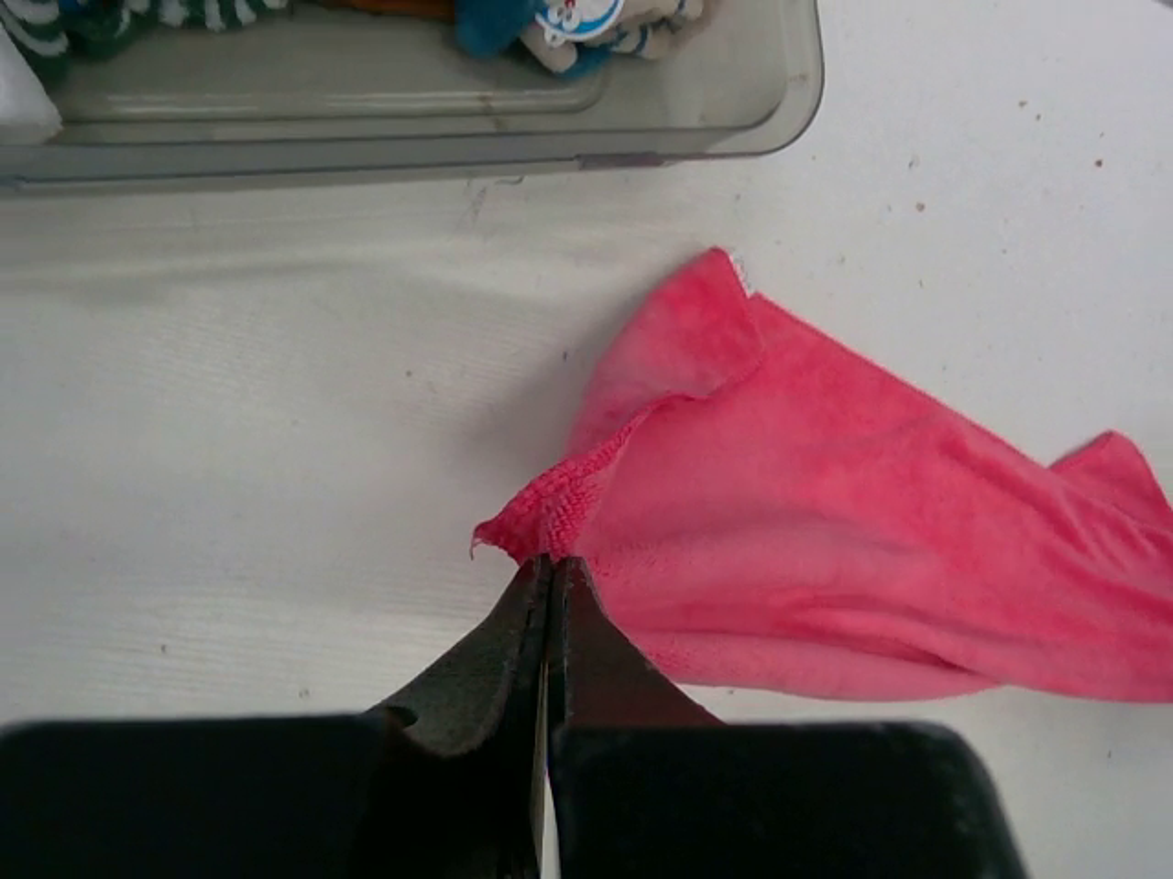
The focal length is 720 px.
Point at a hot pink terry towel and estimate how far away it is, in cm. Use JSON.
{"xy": [789, 522], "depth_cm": 37.9}
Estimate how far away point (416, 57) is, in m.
0.336
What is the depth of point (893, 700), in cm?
41.1
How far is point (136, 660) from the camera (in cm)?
30.0
